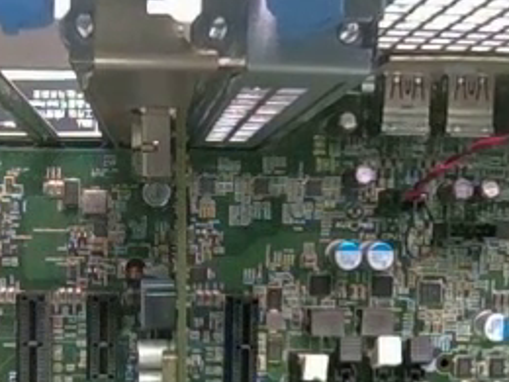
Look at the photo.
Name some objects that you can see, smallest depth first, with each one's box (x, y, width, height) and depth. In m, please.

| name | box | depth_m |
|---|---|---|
| blue capacitor | [364, 241, 31, 31] | 0.222 |
| black memory slot | [86, 294, 33, 88] | 0.229 |

